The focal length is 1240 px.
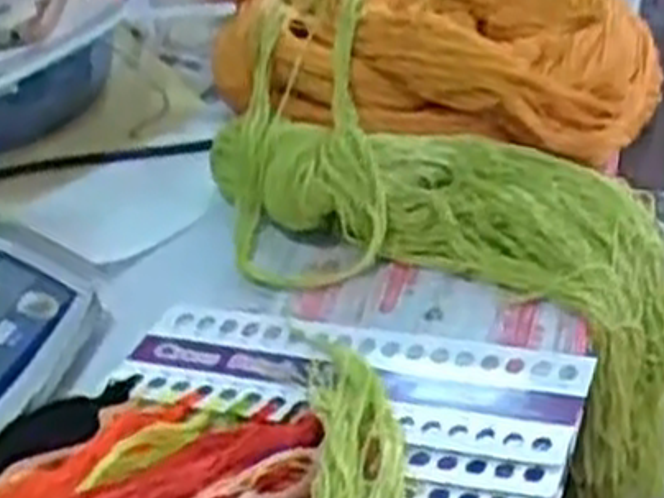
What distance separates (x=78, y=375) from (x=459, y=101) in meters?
0.275

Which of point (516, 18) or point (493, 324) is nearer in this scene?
point (493, 324)

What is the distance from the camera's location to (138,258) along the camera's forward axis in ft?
2.442

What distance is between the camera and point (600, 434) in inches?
27.23

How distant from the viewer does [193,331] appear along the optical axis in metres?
0.685

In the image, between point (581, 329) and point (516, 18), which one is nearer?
point (581, 329)

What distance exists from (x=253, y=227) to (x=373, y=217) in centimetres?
7.6

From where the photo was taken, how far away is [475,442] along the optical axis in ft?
1.911

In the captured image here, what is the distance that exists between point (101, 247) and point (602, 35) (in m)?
0.331

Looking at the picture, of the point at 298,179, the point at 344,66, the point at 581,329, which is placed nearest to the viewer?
the point at 581,329

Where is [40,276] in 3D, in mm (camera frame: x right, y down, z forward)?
(-156, 15, 678)

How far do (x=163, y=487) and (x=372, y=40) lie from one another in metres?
0.337

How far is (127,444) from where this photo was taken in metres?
0.589

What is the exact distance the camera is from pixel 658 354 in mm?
704

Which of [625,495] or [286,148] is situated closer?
[286,148]

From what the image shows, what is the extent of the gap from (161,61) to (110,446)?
421mm

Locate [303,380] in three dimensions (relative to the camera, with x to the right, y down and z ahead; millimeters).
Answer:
(-14, 66, 630)

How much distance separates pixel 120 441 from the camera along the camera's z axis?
0.587 meters

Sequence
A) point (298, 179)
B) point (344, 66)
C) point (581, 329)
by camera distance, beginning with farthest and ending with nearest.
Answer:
point (344, 66), point (298, 179), point (581, 329)

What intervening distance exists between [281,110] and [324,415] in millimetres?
286

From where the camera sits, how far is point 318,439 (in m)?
0.579

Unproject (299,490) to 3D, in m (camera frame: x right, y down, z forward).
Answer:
(-0.014, 0.106, 0.551)

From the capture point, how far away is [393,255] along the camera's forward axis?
2.329 ft
